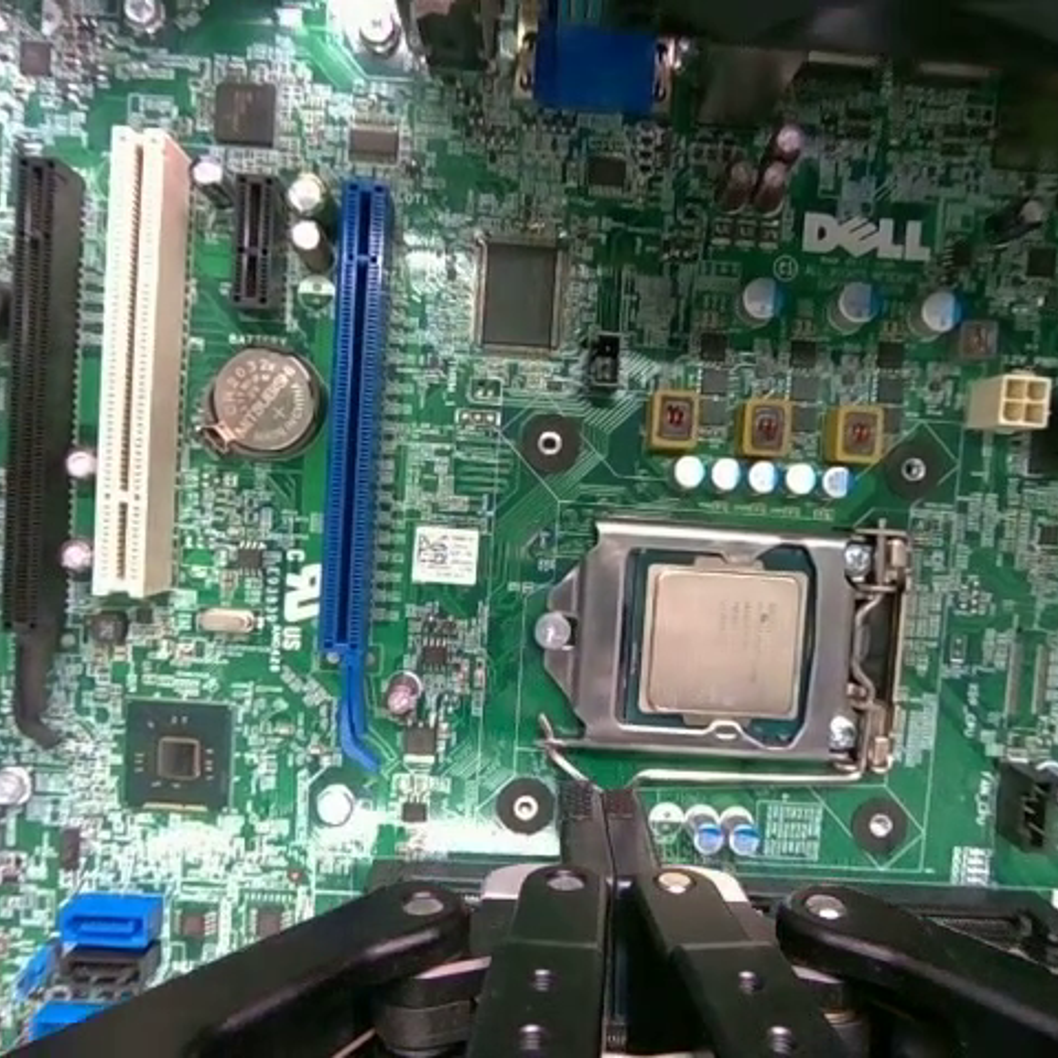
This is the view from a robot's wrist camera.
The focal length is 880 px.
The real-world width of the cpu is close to 32 millimetres.
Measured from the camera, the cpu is 177 millimetres away.
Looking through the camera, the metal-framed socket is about 180 millimetres away.
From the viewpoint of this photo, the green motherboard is 177 millimetres away.
